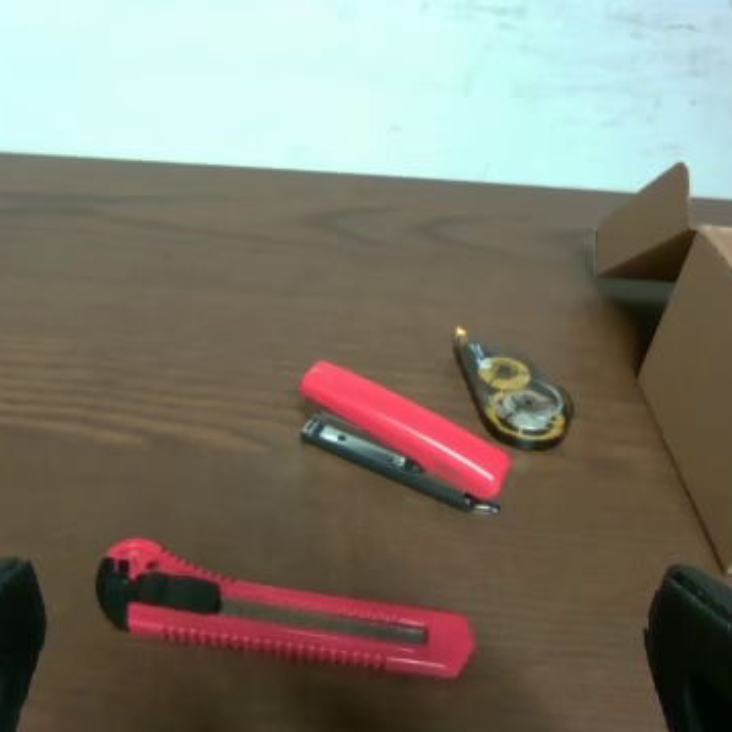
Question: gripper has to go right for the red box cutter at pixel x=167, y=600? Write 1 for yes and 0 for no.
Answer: 0

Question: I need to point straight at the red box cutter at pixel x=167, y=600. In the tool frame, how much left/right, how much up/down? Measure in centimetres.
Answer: left by 6.5, then down by 11.5

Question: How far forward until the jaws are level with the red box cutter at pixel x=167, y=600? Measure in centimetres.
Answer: 11.2

